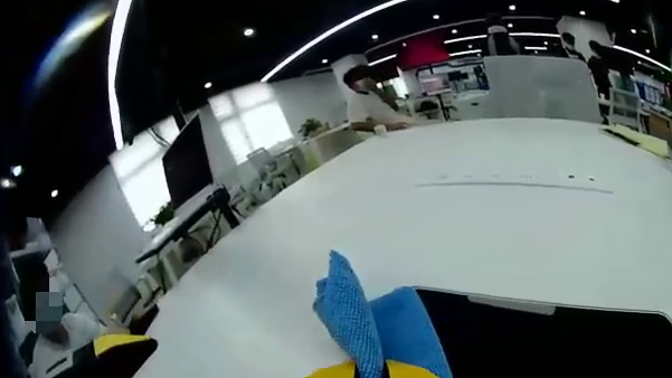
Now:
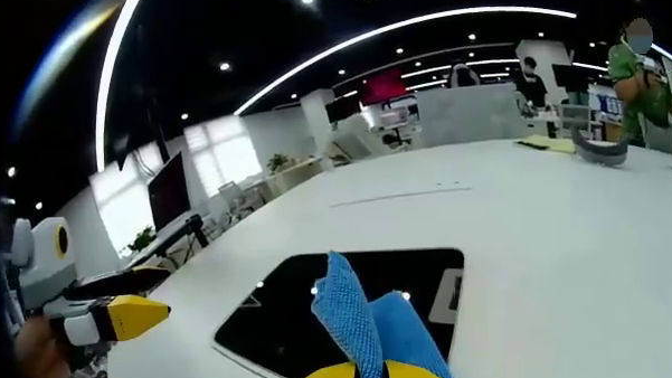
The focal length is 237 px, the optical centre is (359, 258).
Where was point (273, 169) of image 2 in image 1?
[305, 135]
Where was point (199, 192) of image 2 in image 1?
[226, 161]
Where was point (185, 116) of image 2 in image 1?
[208, 85]
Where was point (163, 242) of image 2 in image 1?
[182, 223]
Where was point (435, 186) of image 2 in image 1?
[552, 177]
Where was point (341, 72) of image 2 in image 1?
[374, 36]
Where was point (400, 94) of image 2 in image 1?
[441, 60]
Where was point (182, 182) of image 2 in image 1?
[203, 154]
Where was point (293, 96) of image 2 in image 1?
[324, 61]
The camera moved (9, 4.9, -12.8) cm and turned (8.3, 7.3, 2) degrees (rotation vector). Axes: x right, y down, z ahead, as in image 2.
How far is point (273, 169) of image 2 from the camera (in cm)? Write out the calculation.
Match in image 1: (305, 135)
Lens distortion: too large to triangulate
Estimated depth ≈ 387.4 cm
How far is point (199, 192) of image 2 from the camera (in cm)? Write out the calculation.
Match in image 1: (226, 161)
Lens distortion: too large to triangulate
Estimated depth ≈ 360.8 cm
